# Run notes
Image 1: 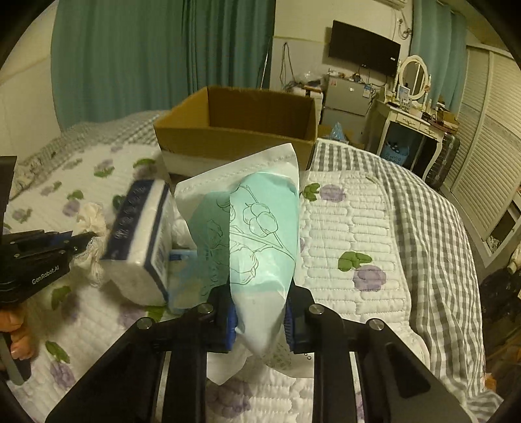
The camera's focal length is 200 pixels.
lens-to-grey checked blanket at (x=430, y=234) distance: 23.9 centimeters
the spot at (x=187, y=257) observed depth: 20.7 centimeters
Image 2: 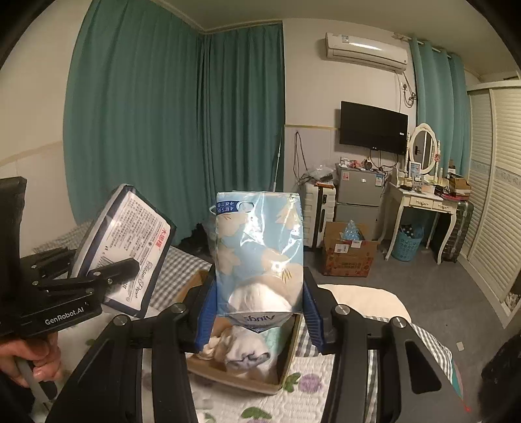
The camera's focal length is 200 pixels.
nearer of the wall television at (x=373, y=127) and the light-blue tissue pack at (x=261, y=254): The light-blue tissue pack
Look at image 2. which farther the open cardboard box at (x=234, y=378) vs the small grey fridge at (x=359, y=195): The small grey fridge
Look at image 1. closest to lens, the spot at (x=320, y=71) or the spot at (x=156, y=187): The spot at (x=156, y=187)
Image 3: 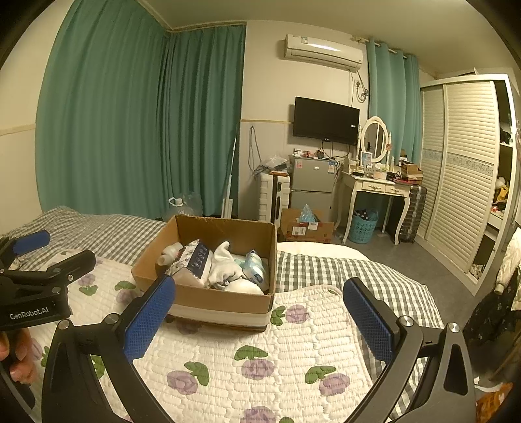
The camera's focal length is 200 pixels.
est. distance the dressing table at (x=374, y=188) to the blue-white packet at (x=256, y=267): 181.6 centimeters
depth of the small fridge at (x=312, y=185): 178.7 centimeters
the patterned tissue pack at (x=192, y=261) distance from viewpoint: 30.3 centimeters
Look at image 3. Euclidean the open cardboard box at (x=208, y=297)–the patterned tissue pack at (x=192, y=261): 7.3 centimeters
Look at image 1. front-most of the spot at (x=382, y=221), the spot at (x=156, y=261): The spot at (x=156, y=261)
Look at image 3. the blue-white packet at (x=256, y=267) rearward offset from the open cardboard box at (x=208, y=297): 6.6 centimeters
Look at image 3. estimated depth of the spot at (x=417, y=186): 166.9 centimeters
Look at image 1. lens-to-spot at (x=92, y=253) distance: 15.2 centimeters
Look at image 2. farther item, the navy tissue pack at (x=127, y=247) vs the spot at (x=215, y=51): The spot at (x=215, y=51)
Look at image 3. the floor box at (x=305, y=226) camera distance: 154.2 centimeters
